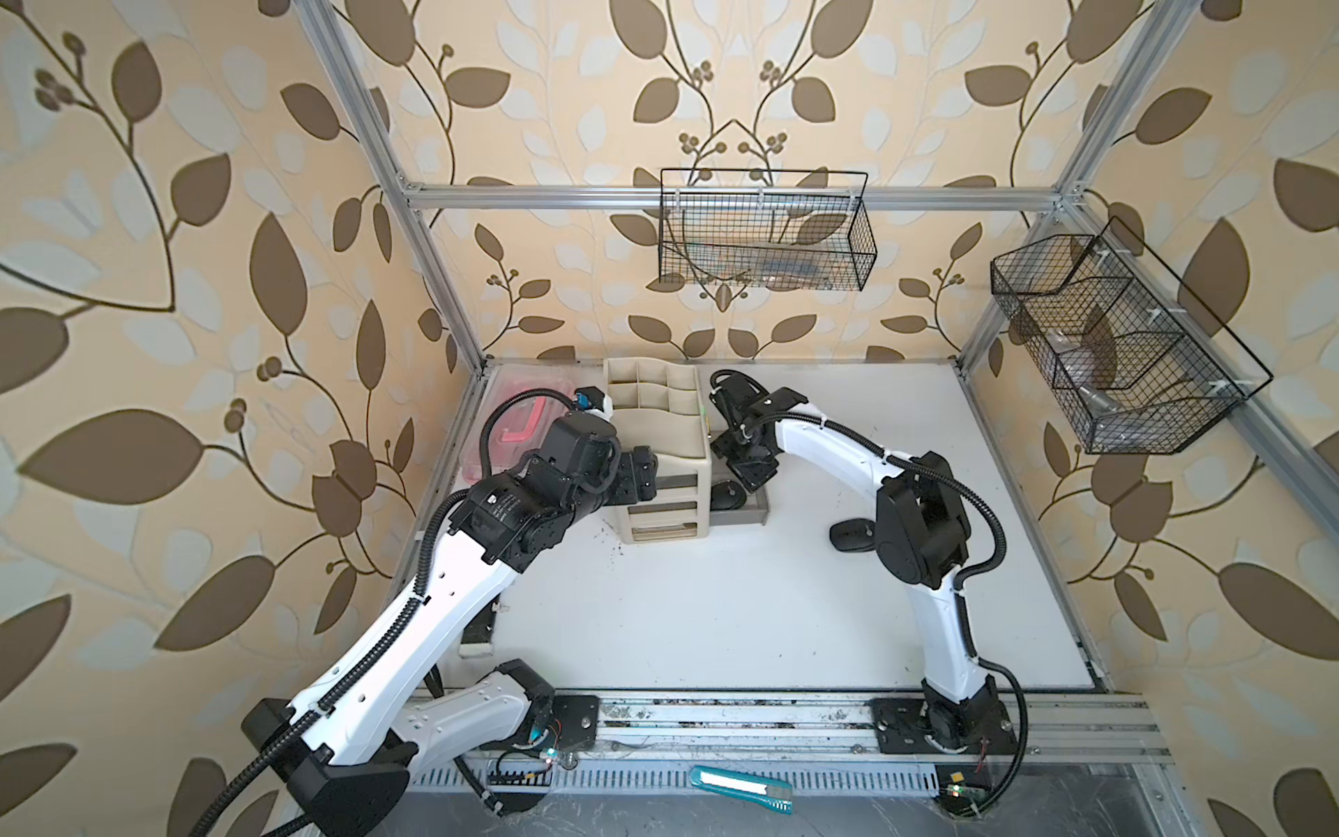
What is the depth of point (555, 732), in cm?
73.2
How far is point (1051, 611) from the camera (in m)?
0.867
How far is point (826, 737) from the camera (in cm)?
73.9
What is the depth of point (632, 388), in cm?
81.6
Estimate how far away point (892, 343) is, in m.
1.223
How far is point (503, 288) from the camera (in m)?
1.121
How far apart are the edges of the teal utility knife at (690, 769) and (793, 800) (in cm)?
14.1
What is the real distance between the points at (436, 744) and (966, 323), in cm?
123.8
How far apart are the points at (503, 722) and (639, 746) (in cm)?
22.6
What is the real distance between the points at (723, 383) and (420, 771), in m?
0.577
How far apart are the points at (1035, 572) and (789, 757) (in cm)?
54.6
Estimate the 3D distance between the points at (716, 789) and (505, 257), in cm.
99.6
